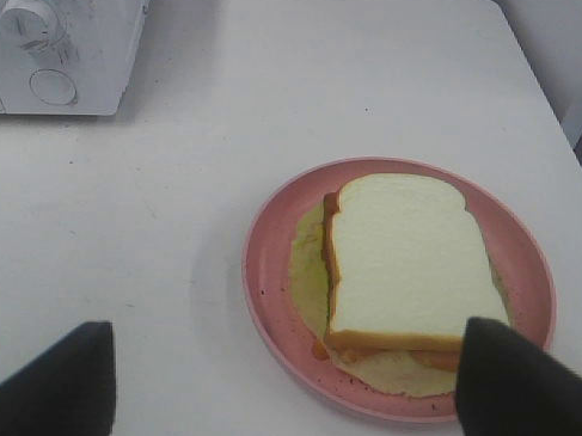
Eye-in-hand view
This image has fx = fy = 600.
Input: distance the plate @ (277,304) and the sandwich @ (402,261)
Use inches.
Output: 3.6in
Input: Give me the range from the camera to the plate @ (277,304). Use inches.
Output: 16.1in
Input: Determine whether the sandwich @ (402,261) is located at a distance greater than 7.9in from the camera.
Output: yes
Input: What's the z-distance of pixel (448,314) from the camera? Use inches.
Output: 14.1in
